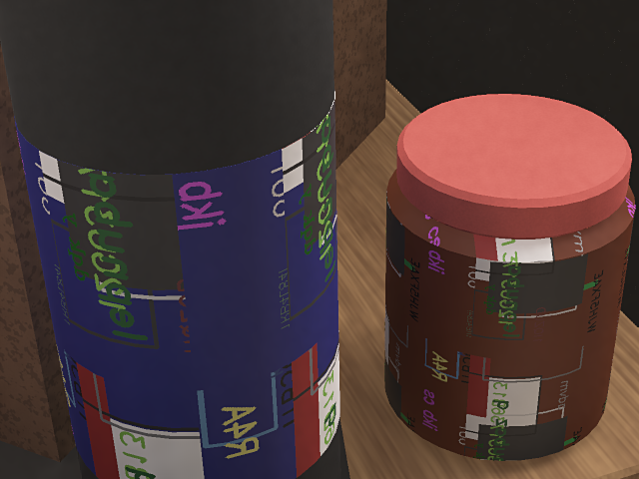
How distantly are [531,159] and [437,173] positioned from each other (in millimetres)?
32

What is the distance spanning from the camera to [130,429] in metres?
0.33

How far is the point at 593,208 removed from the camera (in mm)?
361

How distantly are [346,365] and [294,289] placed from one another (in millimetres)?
151

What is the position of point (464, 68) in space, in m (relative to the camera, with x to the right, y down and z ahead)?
(0.139, -0.164, 1.101)

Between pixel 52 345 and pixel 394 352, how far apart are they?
121 mm

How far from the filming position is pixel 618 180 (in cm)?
36.6

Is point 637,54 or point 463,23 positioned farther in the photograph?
point 463,23

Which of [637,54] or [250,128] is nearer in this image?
[250,128]

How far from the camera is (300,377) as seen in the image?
0.34 metres

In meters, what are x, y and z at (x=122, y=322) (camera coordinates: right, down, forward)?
(-0.053, 0.022, 0.310)

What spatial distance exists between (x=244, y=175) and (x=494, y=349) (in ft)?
0.43

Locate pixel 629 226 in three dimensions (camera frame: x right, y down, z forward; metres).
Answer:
(0.102, -0.004, 0.379)

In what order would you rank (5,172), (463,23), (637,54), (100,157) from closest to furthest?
(100,157) < (5,172) < (637,54) < (463,23)

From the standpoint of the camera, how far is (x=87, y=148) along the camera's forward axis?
0.28 metres

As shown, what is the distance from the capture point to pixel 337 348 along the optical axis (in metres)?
0.36

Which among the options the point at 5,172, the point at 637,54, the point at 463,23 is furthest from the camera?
the point at 463,23

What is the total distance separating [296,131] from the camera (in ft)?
0.96

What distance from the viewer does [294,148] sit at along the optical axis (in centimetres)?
29.6

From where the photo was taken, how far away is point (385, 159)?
0.60 metres

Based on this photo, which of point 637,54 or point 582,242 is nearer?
point 582,242

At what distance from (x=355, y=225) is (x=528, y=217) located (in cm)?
20.1

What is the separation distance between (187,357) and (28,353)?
103 mm
